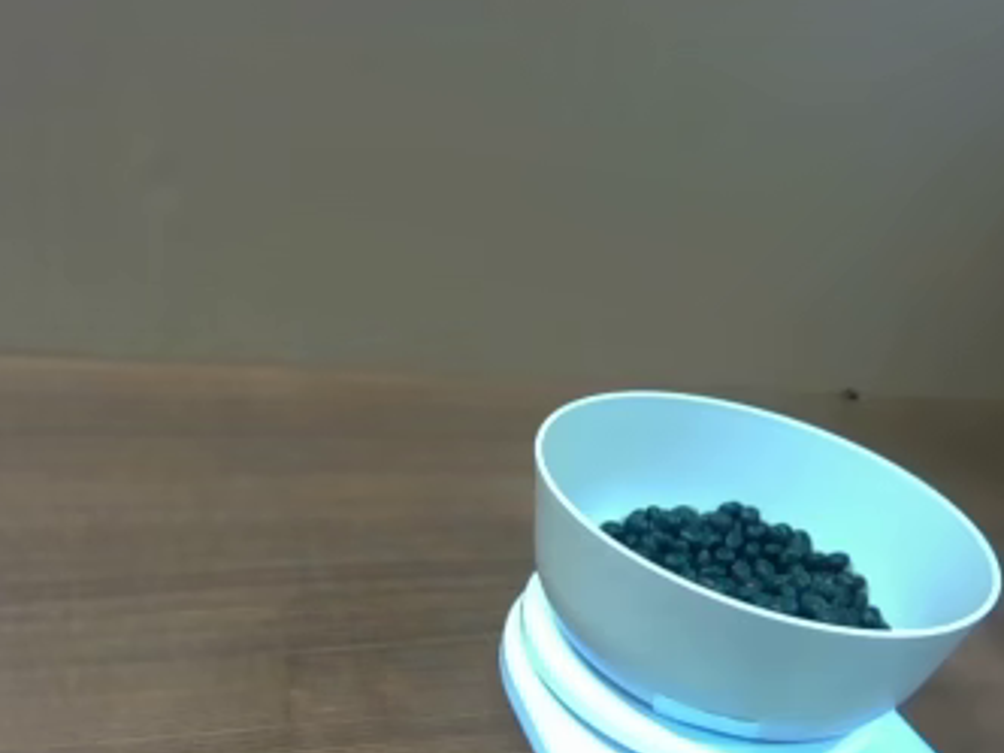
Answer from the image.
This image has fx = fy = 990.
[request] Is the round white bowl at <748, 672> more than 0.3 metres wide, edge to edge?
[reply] no
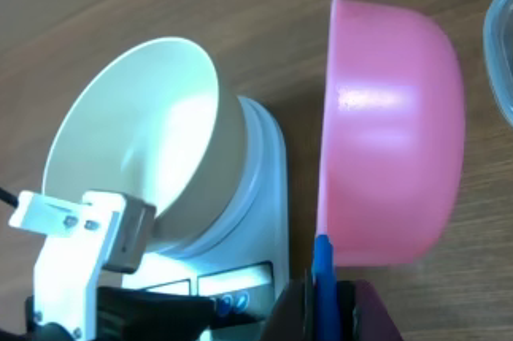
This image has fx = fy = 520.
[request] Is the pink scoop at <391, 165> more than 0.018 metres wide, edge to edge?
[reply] yes
